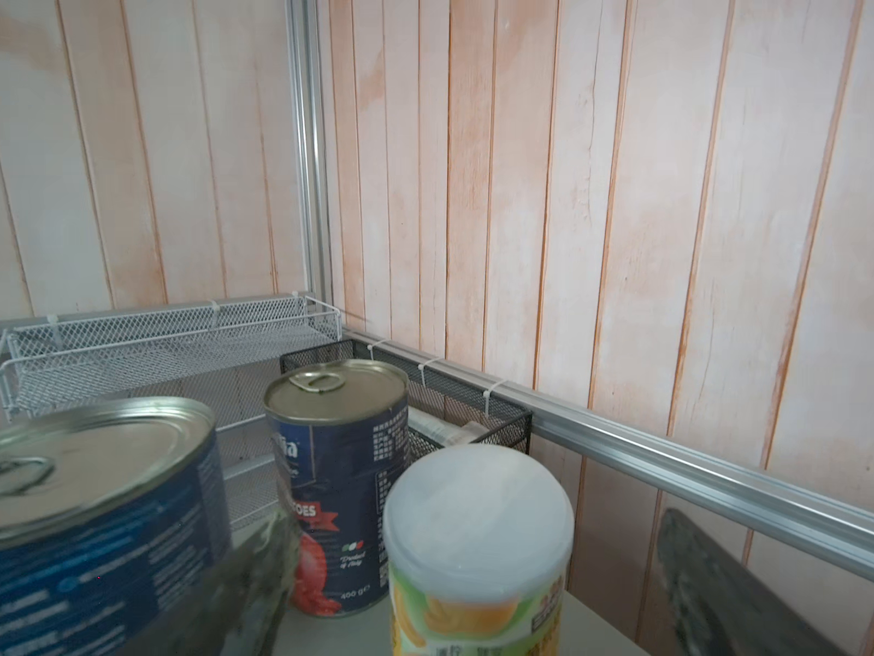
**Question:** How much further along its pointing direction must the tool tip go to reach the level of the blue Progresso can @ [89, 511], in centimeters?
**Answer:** 0.9 cm

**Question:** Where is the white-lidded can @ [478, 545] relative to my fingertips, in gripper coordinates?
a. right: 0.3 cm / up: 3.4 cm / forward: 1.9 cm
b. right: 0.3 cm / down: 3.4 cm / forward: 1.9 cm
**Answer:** b.

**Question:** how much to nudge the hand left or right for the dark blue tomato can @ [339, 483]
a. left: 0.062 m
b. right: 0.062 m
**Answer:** a.

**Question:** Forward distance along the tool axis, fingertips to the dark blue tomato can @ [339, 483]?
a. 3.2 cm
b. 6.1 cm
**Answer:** b.

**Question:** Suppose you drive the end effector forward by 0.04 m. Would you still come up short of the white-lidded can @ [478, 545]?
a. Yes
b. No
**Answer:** b.

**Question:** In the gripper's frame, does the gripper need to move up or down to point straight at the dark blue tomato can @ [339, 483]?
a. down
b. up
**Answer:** a.

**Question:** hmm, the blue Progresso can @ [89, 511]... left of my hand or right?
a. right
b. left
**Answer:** b.

